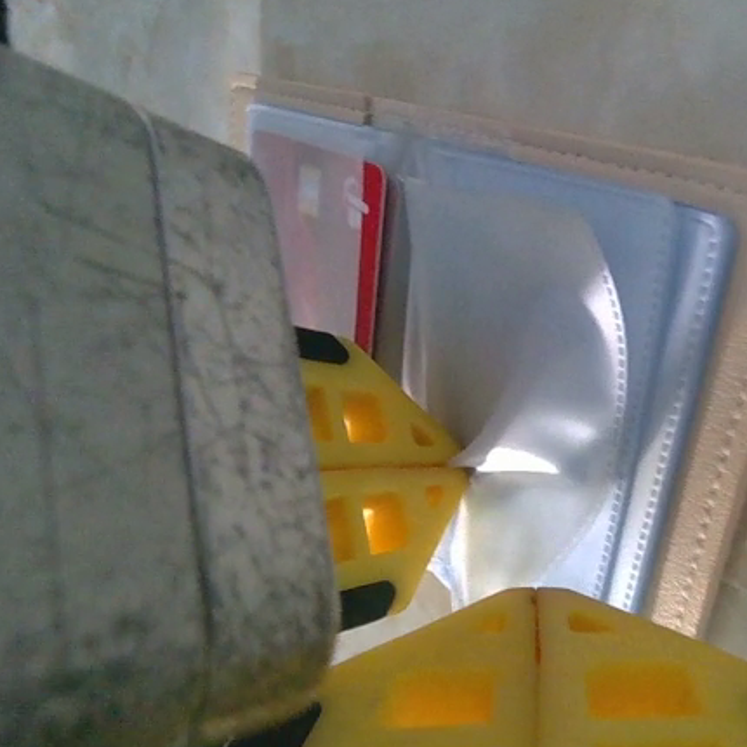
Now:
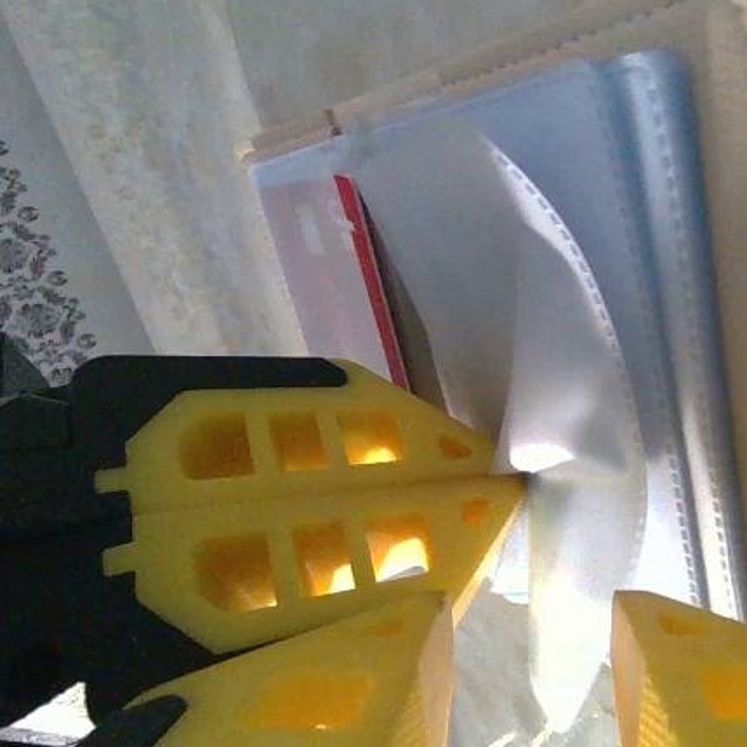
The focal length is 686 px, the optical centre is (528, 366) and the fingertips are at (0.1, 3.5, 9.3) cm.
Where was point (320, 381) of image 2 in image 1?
[327, 357]
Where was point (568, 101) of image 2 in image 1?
[643, 218]
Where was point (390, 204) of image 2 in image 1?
[427, 215]
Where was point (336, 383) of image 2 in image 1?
[338, 360]
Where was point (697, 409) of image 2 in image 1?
[657, 456]
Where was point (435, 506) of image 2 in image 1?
[408, 488]
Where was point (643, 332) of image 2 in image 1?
[636, 388]
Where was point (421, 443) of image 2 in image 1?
[398, 429]
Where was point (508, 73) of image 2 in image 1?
[579, 163]
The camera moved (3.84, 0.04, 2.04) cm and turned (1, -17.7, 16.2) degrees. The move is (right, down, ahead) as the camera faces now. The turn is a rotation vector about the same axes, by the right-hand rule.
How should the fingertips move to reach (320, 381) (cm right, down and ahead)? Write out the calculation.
In image 1: (327, 357)
Lens distortion: small
Corrected for the turn = (327, 357) rotated by (-1, 17.7, -16.2) degrees = (549, 394)
Shift in x = 549 − 320 = 229 px
Pixels from centre = 549 − 528 = 21 px
Depth = (focal length × move right − pixels from centre × move ahead) / shift = (686 × 3.84 − 21 × 2.04) / 229 = (2634.24 − 42.84) / 229 = 2591.4 / 229 = 11.3 cm
Right of the camera = (x − centre x) × depth / focal length = (320 − 528) × 11.3 / 686 = -3.4 cm
Down from the camera = (y − centre y) × depth / focal length = (381 − 366) × 11.3 / 686 = 0.2 cm
From the fingertips = (right, down, depth) − fingertips = (-3.4, 0.2, 11.3) − (0.1, 3.5, 9.3) = (-3.5, -3.3, 2.0) cm
Between the fingers? no
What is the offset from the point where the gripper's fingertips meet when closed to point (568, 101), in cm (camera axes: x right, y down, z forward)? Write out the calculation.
In image 1: (643, 218)
Lens distortion: small
Corrected for the turn = (643, 218) rotated by (-1, 17.7, -16.2) degrees = (825, 156)
Shift in x = 825 − 568 = 257 px
Pixels from centre = 825 − 528 = 297 px
Depth = (focal length × move right − pixels from centre × move ahead) / shift = (686 × 3.84 − 297 × 2.04) / 257 = (2634.24 − 605.88) / 257 = 2028.36 / 257 = 7.9 cm
Right of the camera = (x − centre x) × depth / focal length = (568 − 528) × 7.9 / 686 = 0.5 cm
Down from the camera = (y − centre y) × depth / focal length = (101 − 366) × 7.9 / 686 = -3.1 cm
From the fingertips = (right, down, depth) − fingertips = (0.5, -3.1, 7.9) − (0.1, 3.5, 9.3) = (0.4, -6.6, -1.4) cm
Between the fingers? no
